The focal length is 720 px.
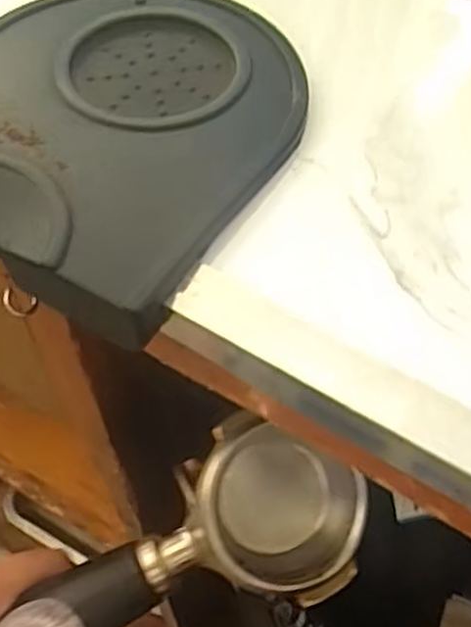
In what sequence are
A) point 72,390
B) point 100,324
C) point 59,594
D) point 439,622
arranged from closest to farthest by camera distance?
point 100,324
point 59,594
point 72,390
point 439,622

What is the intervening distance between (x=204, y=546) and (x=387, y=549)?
19.4 centimetres

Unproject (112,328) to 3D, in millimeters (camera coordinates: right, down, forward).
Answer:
(-37, 4, 222)

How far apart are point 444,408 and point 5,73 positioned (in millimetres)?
189

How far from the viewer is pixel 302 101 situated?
251 mm

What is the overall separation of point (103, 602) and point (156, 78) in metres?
0.205

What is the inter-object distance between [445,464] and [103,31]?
0.666 feet

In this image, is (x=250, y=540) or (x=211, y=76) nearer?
(x=211, y=76)

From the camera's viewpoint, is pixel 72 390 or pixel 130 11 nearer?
pixel 130 11

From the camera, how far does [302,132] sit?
0.249 meters

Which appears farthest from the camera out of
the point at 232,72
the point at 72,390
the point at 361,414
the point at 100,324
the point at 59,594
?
the point at 72,390

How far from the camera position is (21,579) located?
11.90 inches

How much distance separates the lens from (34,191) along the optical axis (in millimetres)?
233

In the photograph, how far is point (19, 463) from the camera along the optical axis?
0.677 metres

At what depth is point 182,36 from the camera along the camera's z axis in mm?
278

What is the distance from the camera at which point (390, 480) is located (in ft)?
0.724

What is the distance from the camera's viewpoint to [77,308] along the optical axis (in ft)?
0.737

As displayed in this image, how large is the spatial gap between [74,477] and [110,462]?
0.906 feet

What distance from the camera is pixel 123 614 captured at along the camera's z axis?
0.985 feet

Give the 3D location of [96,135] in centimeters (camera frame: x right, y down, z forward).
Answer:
(-4.6, -6.0, 24.7)

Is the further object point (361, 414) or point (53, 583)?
point (53, 583)

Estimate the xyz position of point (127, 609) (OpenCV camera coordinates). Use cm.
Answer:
(-4.3, 11.9, 30.0)

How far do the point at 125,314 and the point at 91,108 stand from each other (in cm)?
8.4
